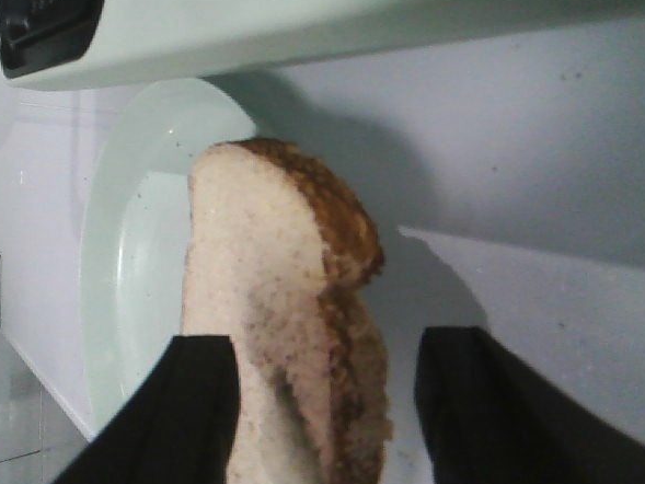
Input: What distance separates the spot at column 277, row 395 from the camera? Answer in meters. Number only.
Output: 0.120
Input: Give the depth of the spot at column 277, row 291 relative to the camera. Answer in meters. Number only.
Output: 0.118
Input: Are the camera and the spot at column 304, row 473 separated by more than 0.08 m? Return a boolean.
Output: True
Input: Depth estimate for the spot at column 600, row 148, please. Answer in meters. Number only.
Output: 0.108
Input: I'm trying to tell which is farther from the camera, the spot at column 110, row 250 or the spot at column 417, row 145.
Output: spot at column 110, row 250
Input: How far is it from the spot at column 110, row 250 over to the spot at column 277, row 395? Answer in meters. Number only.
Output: 0.175
